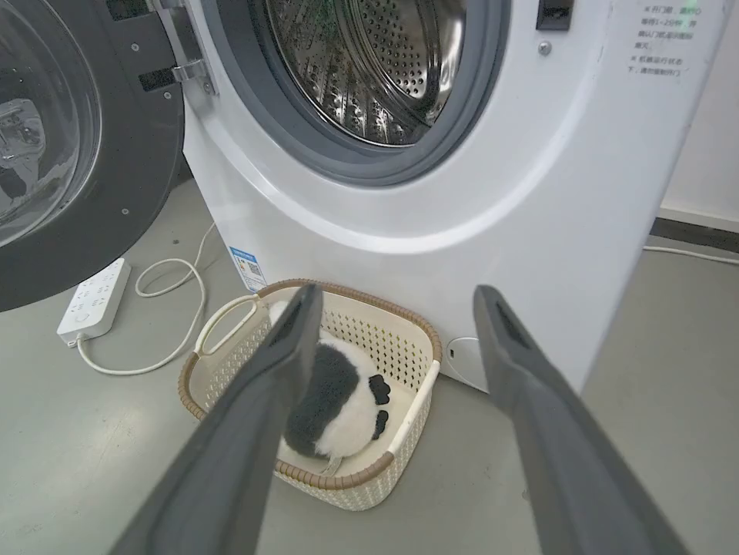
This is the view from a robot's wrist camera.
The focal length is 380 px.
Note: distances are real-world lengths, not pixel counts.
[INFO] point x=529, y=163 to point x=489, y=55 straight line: 90 millimeters
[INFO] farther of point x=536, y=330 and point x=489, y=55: point x=536, y=330
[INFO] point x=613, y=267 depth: 306 millimeters
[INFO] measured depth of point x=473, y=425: 530 millimeters
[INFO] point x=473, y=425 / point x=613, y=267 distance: 318 millimeters
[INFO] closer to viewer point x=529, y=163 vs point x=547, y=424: point x=547, y=424
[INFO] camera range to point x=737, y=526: 390 millimeters
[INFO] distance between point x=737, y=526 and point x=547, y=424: 563 millimeters
